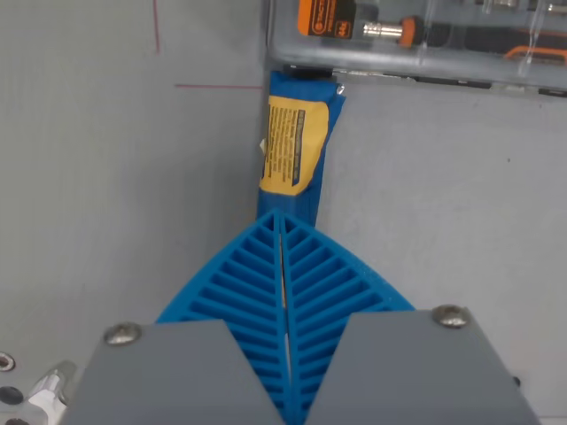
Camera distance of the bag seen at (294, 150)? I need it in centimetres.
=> I'd say 26.4cm.
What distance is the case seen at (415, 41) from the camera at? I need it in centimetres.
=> 25.2cm or so.
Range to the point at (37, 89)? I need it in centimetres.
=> The depth is 27.7cm.
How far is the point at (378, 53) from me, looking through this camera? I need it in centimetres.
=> It's roughly 25.4cm from the lens.
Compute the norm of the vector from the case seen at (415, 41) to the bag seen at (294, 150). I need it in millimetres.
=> Somewhere around 76mm.
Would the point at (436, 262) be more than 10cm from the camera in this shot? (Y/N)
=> Y
